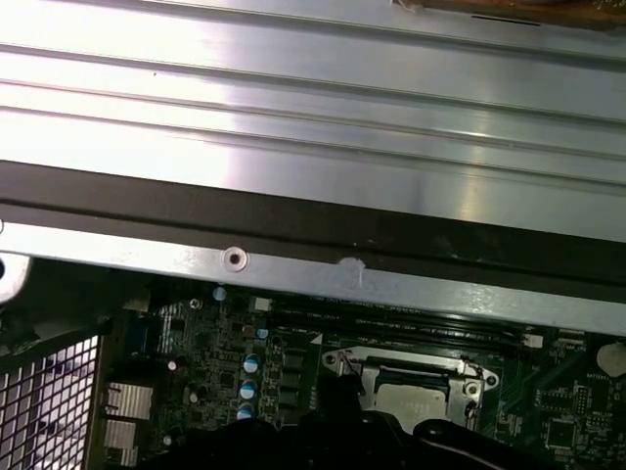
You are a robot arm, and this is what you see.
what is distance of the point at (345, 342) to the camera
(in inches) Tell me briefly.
The point at (345, 342) sits 8.9 inches from the camera.
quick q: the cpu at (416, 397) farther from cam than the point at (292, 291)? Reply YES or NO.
YES
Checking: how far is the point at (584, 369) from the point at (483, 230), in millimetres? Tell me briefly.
The point at (584, 369) and the point at (483, 230) are 212 millimetres apart.
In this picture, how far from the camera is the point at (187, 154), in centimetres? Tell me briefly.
The range from the camera to the point at (187, 154) is 25.0 centimetres.
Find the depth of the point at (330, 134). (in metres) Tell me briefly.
The z-distance from the camera to the point at (330, 134) is 0.254 metres.
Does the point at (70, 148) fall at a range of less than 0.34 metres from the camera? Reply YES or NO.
YES
